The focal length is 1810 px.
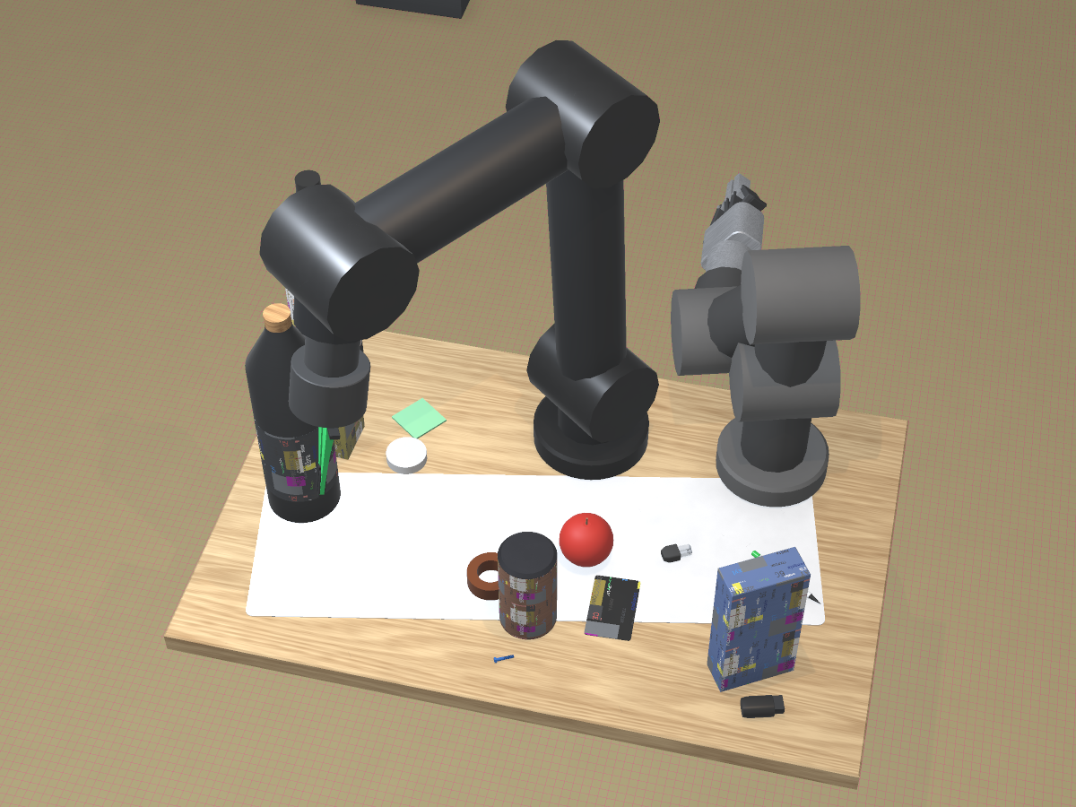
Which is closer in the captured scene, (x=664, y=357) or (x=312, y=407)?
(x=312, y=407)

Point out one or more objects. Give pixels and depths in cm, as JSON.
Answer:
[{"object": "cap", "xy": [406, 455], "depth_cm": 222.8}, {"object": "tile", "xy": [419, 419], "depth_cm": 228.4}]

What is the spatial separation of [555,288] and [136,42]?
236.6 cm

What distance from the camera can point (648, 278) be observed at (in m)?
3.573

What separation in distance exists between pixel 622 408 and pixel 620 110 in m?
0.457

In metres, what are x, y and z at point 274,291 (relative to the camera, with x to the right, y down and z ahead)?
(-0.517, -0.219, 3.551)

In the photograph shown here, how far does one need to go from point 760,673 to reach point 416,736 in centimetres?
98.7

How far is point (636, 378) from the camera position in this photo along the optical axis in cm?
213.2

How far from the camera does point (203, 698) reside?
291.2 cm

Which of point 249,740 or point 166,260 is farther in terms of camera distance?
point 166,260

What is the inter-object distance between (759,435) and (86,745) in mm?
1307

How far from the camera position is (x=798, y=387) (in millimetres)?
2063

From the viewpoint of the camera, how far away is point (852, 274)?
1944mm

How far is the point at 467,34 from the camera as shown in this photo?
13.520ft

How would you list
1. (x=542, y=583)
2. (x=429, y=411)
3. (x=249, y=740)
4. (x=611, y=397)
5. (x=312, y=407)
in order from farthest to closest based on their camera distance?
(x=249, y=740)
(x=429, y=411)
(x=611, y=397)
(x=542, y=583)
(x=312, y=407)

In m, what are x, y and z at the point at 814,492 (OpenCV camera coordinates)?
(0.336, 0.108, 2.194)

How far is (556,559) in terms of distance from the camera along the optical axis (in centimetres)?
198.5

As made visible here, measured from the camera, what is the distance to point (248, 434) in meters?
3.297
